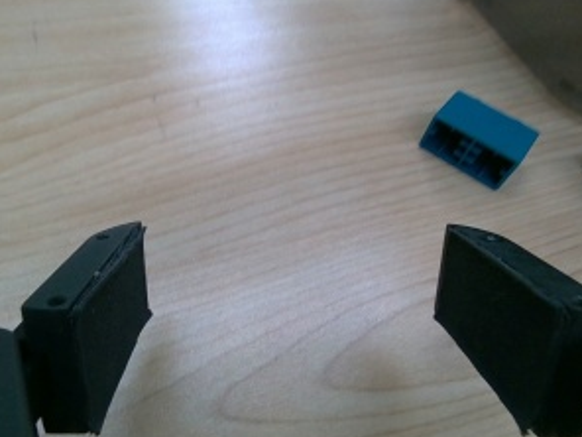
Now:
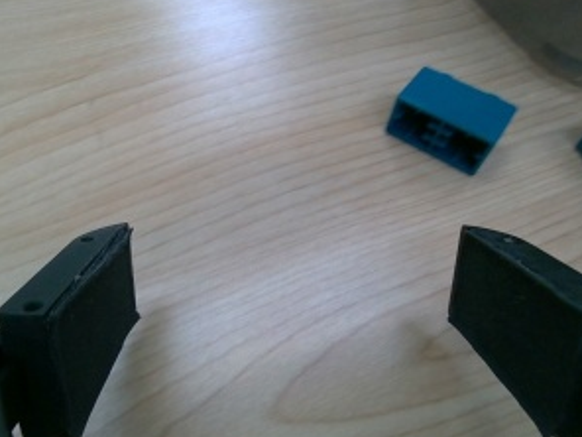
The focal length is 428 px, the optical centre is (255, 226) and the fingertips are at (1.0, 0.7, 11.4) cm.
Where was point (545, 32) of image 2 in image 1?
[562, 69]
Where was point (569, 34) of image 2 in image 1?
out of view
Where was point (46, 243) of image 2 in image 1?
[115, 221]
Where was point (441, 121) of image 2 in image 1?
[472, 139]
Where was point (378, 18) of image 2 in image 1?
[412, 44]
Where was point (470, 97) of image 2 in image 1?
[499, 120]
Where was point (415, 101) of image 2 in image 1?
[450, 120]
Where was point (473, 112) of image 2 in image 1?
[501, 134]
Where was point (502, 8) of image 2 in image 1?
[523, 44]
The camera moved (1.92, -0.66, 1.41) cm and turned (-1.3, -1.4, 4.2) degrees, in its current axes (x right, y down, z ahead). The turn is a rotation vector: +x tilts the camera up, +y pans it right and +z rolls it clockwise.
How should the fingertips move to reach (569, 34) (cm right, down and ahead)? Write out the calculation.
In image 1: out of view, so can't triangulate
Estimated depth ≈ 13.9 cm
Right of the camera = (x − centre x) × depth / focal length = (569 − 255) × 13.9 / 428 = 10.2 cm
Down from the camera = (y − centre y) × depth / focal length = (34 − 226) × 13.9 / 428 = -6.2 cm
Offset = (right, down, depth) − fingertips = (10.2, -6.2, 13.9) − (1.0, 0.7, 11.4) = (9.2, -6.9, 2.5) cm
Between the fingers? no
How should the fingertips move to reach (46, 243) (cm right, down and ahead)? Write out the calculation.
In image 1: (115, 221)
Lens distortion: small
With the camera's turn undone = (115, 221) rotated by (1.3, 1.4, -4.2) degrees = (126, 221)
Shift in x = 126 − 46 = 80 px
Pixels from centre = 126 − 255 = -129 px
Depth = (focal length × move right − pixels from centre × move ahead) / shift = (428 × 1.92 − (-129) × 1.41) / 80 = (821.76 − (-181.89)) / 80 = 1003.65 / 80 = 12.5 cm
Right of the camera = (x − centre x) × depth / focal length = (46 − 255) × 12.5 / 428 = -6.1 cm
Down from the camera = (y − centre y) × depth / focal length = (243 − 226) × 12.5 / 428 = 0.5 cm
Offset = (right, down, depth) − fingertips = (-6.1, 0.5, 12.5) − (1.0, 0.7, 11.4) = (-7.1, -0.2, 1.1) cm
Between the fingers? no
